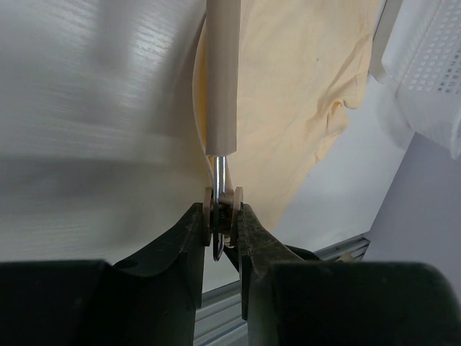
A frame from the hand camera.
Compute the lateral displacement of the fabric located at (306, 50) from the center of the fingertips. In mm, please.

Just about 75 mm to the right.

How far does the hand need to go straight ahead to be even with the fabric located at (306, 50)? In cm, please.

Around 17.5 cm to go.

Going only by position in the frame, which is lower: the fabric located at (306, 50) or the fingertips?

In the frame, the fingertips appear lower than the fabric located at (306, 50).

